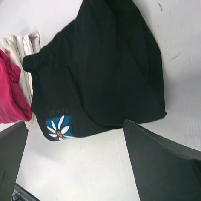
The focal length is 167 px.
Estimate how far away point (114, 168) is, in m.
0.296
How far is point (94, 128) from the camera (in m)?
0.260
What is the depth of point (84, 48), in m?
0.264
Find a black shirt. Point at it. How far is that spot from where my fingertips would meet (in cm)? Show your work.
Where the fingertips would meet: at (75, 124), depth ≈ 14.9 cm
Black shirt: at (98, 68), depth ≈ 23.1 cm
Forward = object depth − fingertip depth = 23.1 − 14.9 = 8.2 cm
Right of the fingertips ≈ 3.1 cm
Down from the fingertips ≈ -6.8 cm
Total distance = √(forward² + right² + down²) = √(8.2² + 3.1² + (-6.8)²) = 11.1 cm
